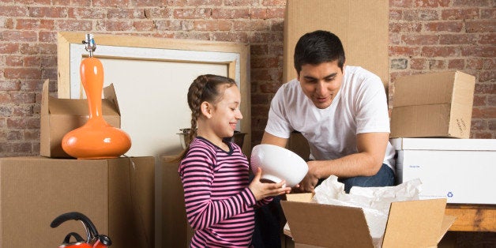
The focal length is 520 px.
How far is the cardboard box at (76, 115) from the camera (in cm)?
194.3
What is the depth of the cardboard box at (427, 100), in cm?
204.9
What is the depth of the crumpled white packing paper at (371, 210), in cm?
135.7
